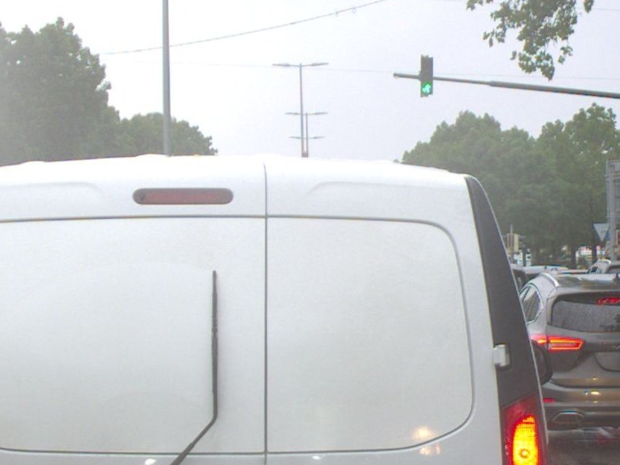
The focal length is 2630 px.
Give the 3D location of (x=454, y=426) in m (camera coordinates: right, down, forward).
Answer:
(0.33, 0.45, 6.05)

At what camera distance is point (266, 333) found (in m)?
6.03

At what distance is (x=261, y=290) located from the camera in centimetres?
604

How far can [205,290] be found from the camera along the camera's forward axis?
6.04 meters

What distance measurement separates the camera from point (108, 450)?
601 cm

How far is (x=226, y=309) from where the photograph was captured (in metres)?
6.05

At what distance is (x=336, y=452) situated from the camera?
601 cm

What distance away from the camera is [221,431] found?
19.8ft

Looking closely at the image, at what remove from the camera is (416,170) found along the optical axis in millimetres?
6125

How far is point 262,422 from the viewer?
5993mm
